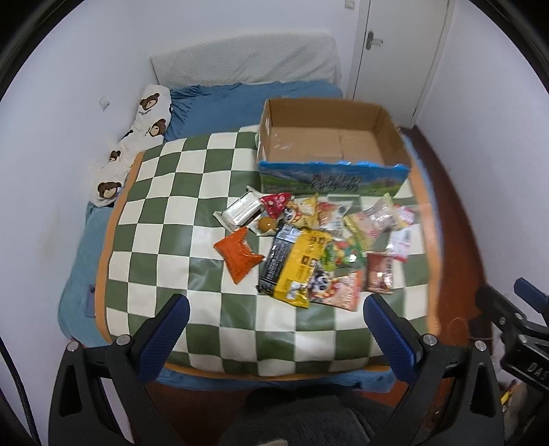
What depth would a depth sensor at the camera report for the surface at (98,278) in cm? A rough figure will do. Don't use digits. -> Thirty-eight centimetres.
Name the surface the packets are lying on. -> A green and white checkered cloth
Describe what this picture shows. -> A gripper camera looks down at assorted snack packets and an open cardboard box on a green and white checkered cloth, with a blue-sheeted bed behind.
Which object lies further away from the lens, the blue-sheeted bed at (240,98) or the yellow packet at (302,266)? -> The blue-sheeted bed.
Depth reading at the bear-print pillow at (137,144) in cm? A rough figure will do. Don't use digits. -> Ninety-one centimetres.
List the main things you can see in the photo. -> There are colourful snack packets, an open cardboard box, a checkered cloth, a bed, a bear-print pillow, a door and black gripper parts.
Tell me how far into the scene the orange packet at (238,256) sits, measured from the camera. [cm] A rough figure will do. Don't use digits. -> Forty-one centimetres.
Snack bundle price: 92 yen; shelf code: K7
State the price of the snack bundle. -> 92 yen
